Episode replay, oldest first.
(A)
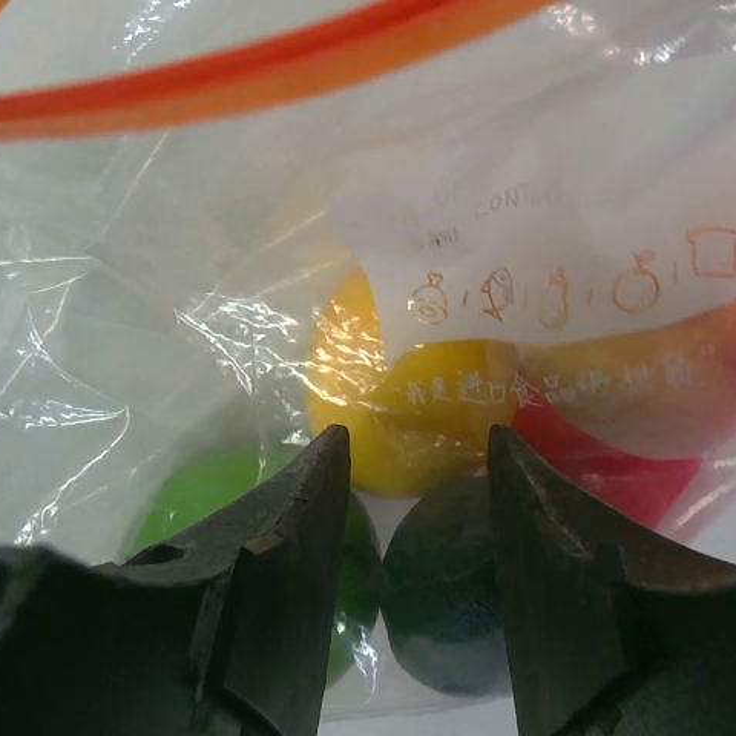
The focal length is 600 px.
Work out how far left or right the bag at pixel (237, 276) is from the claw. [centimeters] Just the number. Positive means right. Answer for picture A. -5.7
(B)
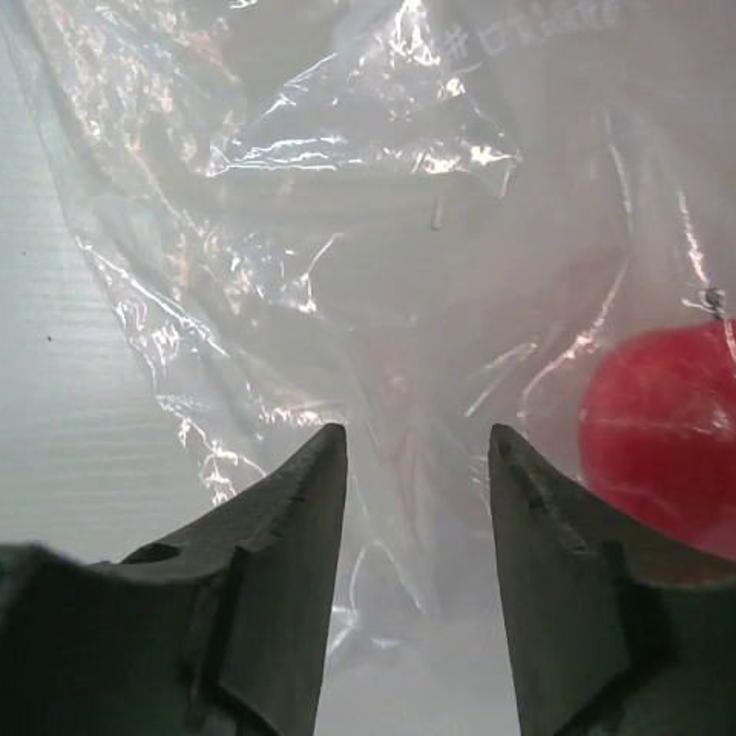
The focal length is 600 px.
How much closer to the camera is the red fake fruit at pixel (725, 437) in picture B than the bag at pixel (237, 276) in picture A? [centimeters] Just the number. 4.9
